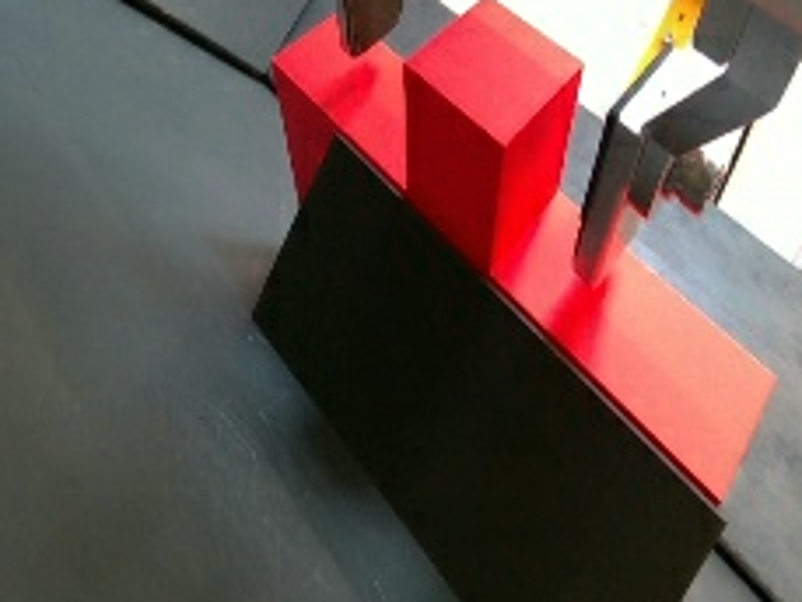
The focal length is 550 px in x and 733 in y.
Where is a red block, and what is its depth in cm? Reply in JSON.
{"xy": [492, 99], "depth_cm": 11.9}
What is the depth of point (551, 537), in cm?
12.0
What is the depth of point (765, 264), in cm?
41.1
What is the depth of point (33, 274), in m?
0.115
